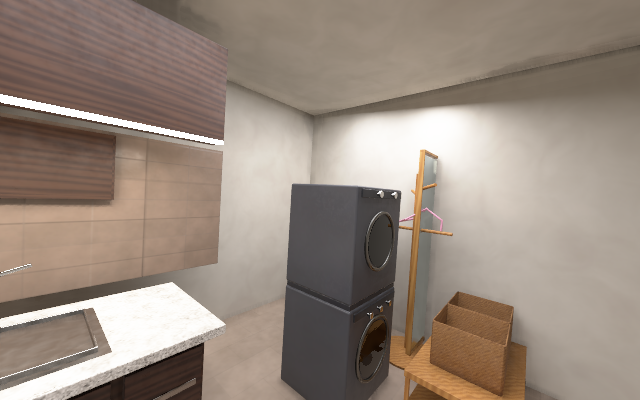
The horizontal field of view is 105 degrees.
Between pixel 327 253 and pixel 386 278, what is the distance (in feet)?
2.037

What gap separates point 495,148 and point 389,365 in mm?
2330

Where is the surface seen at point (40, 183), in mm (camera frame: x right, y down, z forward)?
(-1641, -97, 1442)

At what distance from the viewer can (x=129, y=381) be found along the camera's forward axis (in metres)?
1.030

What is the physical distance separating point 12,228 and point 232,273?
1918 mm

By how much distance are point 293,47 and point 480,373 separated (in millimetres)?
2866

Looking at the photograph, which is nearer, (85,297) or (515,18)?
(515,18)

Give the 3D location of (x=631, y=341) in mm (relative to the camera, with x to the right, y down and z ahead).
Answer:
(2306, 1047, 1818)

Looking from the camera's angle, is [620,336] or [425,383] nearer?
[425,383]

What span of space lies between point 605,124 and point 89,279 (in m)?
3.978

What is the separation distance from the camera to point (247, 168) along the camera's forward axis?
3.105 m

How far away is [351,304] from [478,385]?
41.17 inches

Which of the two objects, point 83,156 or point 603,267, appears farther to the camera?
point 603,267

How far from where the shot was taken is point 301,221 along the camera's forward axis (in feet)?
6.447

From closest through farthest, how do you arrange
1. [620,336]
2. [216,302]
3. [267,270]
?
[620,336], [216,302], [267,270]

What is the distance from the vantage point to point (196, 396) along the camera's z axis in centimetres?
125.1

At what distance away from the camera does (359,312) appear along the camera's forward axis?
1715mm

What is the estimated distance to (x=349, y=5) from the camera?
1.609 m

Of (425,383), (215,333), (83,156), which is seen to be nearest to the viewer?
(215,333)

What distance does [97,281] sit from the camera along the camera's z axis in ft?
5.605

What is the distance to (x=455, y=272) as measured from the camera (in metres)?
2.586

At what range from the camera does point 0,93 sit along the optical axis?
3.644ft

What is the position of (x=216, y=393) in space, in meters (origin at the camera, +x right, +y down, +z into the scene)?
(-0.809, 1.513, 1.920)
